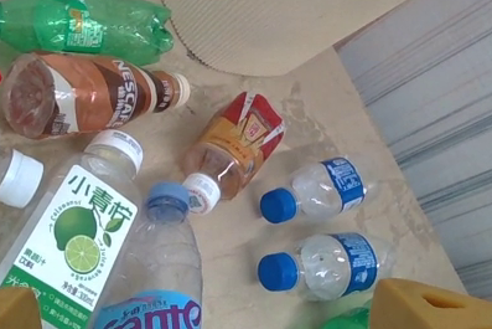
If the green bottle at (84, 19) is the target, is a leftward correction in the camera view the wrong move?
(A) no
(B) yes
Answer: A
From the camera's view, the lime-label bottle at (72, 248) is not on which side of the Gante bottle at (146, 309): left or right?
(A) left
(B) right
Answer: B
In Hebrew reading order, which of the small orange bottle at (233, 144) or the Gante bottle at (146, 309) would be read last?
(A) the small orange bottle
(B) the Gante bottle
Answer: B
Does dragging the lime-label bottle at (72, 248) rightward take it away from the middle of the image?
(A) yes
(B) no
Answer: B
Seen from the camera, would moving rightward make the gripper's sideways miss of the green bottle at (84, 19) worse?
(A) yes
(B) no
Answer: A
